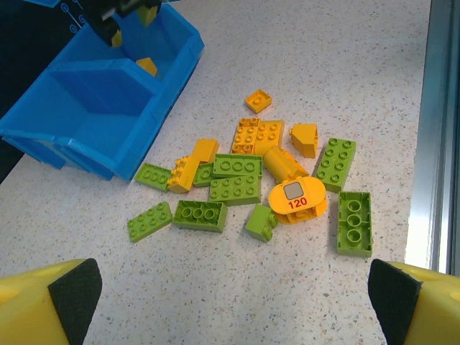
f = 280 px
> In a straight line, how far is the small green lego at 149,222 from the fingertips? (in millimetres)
Around 308 mm, I'd say.
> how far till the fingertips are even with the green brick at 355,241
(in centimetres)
Roughly 15.2 cm ahead of the tips.
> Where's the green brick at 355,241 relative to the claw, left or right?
Looks like right.
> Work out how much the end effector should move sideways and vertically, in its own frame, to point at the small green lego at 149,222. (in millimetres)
It's 115 mm left and 160 mm down in the gripper's frame.
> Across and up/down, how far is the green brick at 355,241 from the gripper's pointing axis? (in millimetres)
The in-plane displacement from the gripper axis to the green brick at 355,241 amounts to 122 mm right and 116 mm down.
